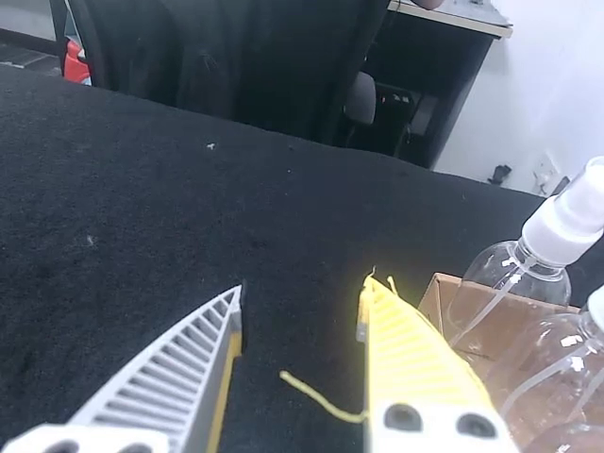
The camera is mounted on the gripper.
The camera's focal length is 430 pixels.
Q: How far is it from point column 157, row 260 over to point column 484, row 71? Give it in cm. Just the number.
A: 166.7
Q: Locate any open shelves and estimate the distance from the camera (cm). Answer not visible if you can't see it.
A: not visible
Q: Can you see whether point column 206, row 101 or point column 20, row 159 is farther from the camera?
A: point column 206, row 101
